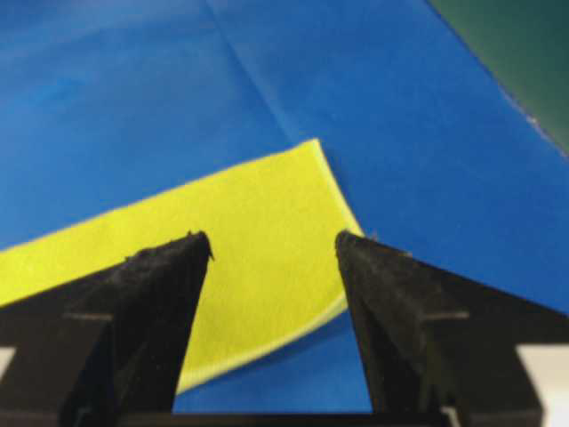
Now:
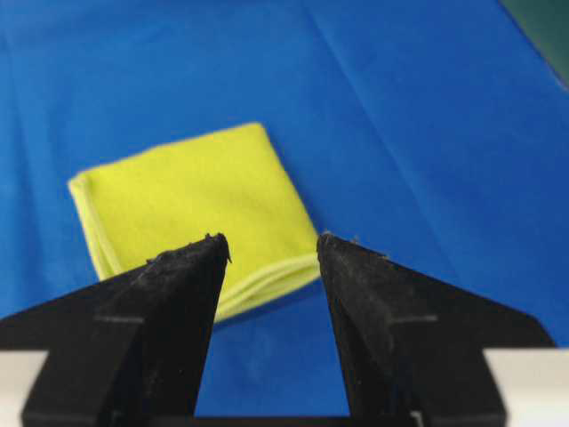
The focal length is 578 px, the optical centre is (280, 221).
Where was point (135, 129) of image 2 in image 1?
[67, 205]
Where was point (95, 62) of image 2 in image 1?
[23, 131]
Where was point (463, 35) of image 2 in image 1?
[429, 58]
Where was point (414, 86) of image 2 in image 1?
[378, 124]
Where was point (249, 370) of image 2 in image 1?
out of view
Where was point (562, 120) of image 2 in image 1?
[548, 148]
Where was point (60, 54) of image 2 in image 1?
out of view
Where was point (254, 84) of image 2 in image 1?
[199, 140]
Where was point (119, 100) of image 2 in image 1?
[50, 173]
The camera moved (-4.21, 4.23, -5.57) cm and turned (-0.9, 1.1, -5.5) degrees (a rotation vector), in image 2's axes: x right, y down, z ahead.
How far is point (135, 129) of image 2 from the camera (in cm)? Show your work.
Match in image 1: (67, 205)
Lens distortion: small
With the camera's turn undone = (67, 205) rotated by (0.9, -1.1, 5.5) degrees = (57, 175)
Disparity in x = 57 − 135 = -78 px
Pixels from centre = 57 − 280 = -223 px
Depth = (focal length × move right − pixels from centre × move ahead) ÷ disparity = (578 × (-4.21) − (-223) × (-5.57)) ÷ (-78) = (-2433.38 − 1242.11) ÷ (-78) = -3675.49 ÷ (-78) = 47.1 cm
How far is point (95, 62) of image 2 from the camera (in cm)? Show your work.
Match in image 1: (23, 131)
Lens distortion: small
With the camera's turn undone = (23, 131) rotated by (0.9, -1.1, 5.5) degrees = (19, 96)
Disparity in x = 19 − 95 = -76 px
Pixels from centre = 19 − 280 = -261 px
Depth = (focal length × move right − pixels from centre × move ahead) ÷ disparity = (578 × (-4.21) − (-261) × (-5.57)) ÷ (-76) = (-2433.38 − 1453.77) ÷ (-76) = -3887.15 ÷ (-76) = 51.1 cm
